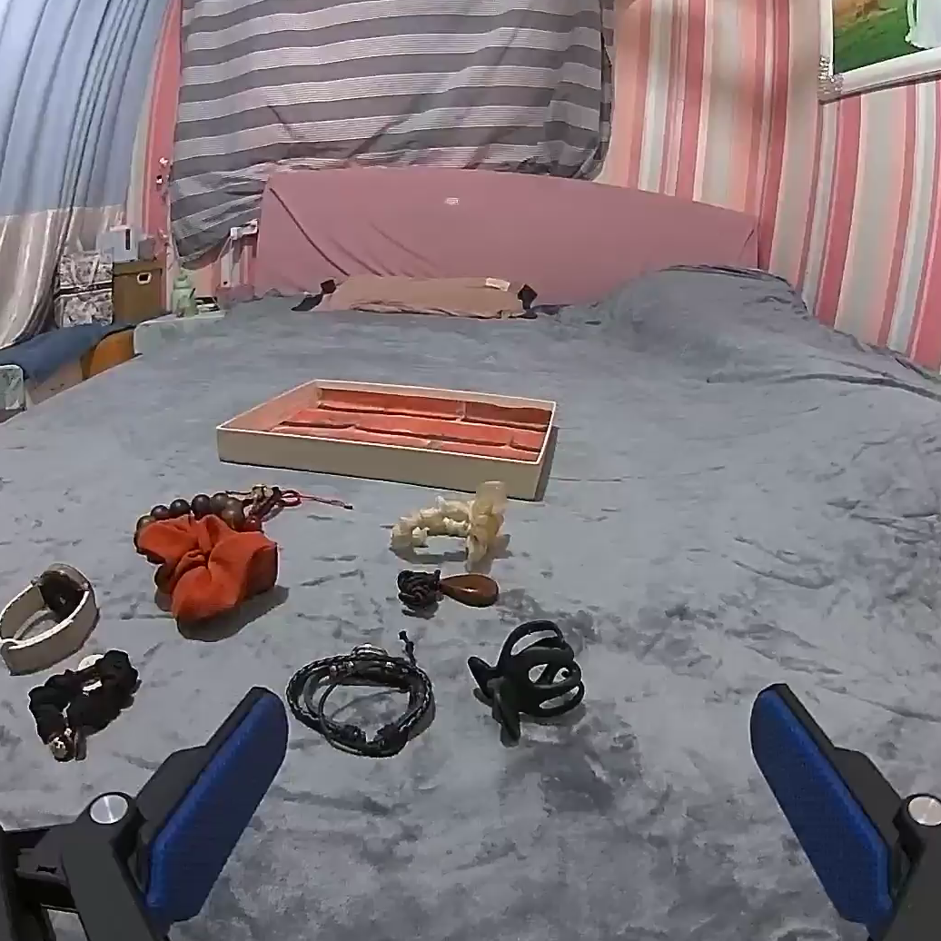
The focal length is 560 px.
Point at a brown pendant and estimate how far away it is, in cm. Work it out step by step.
Location: (470, 589)
Edge pixels: (438, 586), (498, 592)
Span in the image = sqrt((498 - 438)**2 + (592 - 586)**2) = 60 px
Actual span ~ 3.8 cm
Distance = focal length * actual span / span in the image = 560 * 3.8 / 60 = 35.5 cm
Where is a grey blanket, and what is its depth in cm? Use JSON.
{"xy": [587, 930], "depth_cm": 17.0}
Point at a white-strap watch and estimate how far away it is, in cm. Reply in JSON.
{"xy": [62, 593], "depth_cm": 27.6}
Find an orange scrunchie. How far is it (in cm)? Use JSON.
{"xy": [208, 565], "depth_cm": 30.4}
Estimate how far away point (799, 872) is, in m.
0.192
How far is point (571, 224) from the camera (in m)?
1.903
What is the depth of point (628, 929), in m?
0.171
